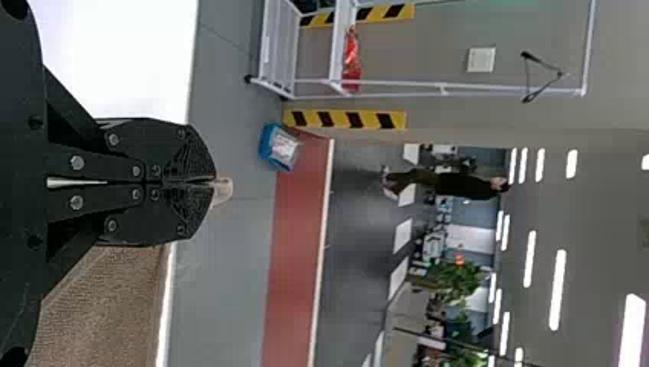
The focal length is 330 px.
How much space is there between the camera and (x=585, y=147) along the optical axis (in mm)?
2018

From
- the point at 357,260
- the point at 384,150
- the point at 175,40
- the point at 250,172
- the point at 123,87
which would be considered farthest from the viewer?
the point at 384,150

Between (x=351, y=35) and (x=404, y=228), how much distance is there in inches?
239.80

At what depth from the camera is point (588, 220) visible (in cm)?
431.3

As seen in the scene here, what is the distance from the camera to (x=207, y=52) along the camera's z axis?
1581 mm

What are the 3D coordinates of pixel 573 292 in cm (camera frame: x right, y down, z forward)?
(344.5, 153.8, 454.7)

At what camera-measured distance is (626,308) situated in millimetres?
3082

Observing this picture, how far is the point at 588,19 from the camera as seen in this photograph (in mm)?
1420

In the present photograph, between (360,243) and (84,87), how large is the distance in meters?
4.179

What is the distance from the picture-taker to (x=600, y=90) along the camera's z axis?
4.940 feet

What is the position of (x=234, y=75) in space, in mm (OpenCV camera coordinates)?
(-478, -568, 1761)

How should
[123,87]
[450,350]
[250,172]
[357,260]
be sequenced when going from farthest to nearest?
1. [450,350]
2. [357,260]
3. [250,172]
4. [123,87]

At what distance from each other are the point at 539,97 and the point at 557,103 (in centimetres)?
9.0

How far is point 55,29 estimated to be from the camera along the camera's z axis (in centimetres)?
29.0

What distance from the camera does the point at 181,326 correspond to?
166.3 cm

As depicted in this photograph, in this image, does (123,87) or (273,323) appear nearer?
(123,87)

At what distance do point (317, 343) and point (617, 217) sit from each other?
3458mm

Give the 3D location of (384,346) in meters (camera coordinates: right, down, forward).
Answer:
(1.145, 3.126, 6.266)

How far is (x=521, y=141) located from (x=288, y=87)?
1460 millimetres

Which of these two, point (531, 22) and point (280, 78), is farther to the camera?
point (280, 78)

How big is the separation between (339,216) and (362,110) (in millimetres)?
1760

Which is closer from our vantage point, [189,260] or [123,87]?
[123,87]

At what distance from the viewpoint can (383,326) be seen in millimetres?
6161
